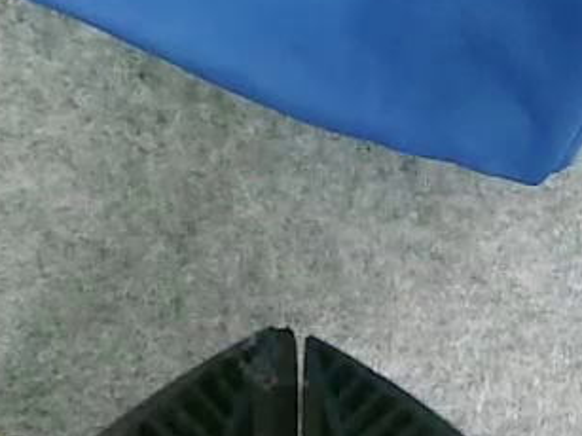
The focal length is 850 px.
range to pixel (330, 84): 18 cm
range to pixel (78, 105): 23 cm
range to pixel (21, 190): 24 cm
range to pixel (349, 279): 25 cm
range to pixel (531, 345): 26 cm
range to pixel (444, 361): 26 cm
